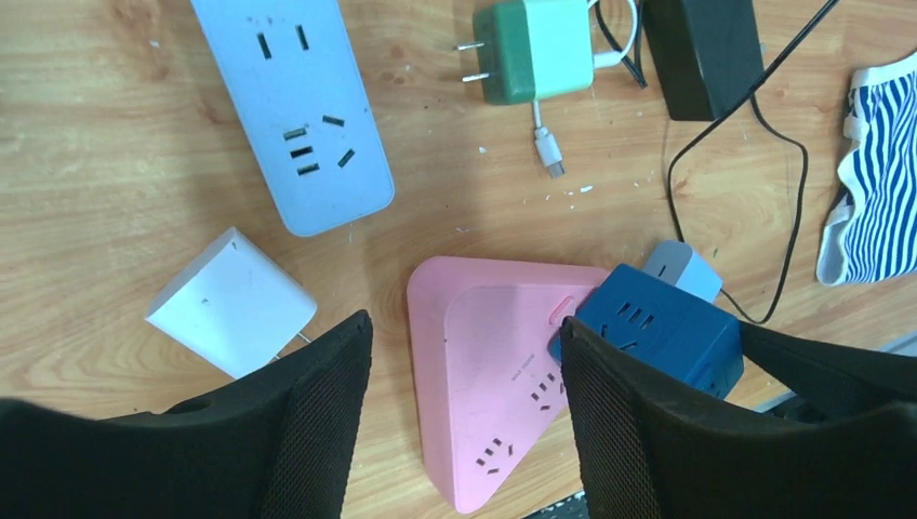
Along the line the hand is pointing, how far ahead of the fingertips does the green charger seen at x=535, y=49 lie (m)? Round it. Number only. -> 0.11
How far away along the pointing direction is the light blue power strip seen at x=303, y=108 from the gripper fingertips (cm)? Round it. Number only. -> 6
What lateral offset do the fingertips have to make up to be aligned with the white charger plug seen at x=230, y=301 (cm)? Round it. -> 8 left
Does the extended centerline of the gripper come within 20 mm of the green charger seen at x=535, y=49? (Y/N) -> N
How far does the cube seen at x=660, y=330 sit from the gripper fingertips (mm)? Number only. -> 98
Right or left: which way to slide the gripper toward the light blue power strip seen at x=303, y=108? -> left
